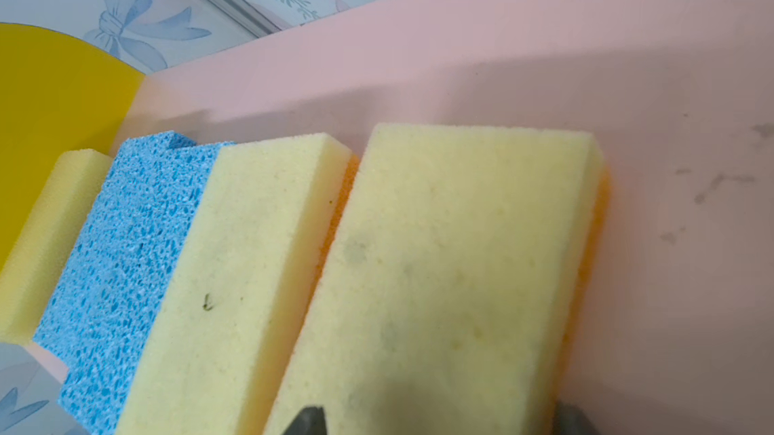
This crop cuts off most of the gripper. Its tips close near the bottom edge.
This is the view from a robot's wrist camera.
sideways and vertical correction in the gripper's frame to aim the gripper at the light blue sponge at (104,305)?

left: 15.8 centimeters / down: 6.5 centimeters

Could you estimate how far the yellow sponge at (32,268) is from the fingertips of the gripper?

~29.8 centimeters

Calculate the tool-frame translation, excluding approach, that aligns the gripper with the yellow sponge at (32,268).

left: 23.8 centimeters / down: 8.3 centimeters

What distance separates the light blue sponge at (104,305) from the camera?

~21.9 centimeters

